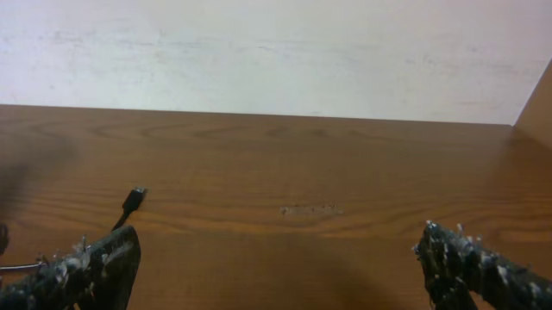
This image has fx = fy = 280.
Of the point at (418, 219) and the point at (90, 251), nearest the camera position is the point at (90, 251).
Out of the point at (497, 24) and the point at (146, 226), the one further from the camera is the point at (497, 24).
From the viewpoint of this photo, the point at (516, 61) is 56.1 centimetres away.
Measured from the camera, the point at (78, 56) is 54.0 centimetres away.
The point at (516, 61) lies at a distance from the point at (78, 56) of about 87.2 centimetres.
The direct distance between the point at (497, 24) and the point at (166, 49) works out to 63.2 centimetres.
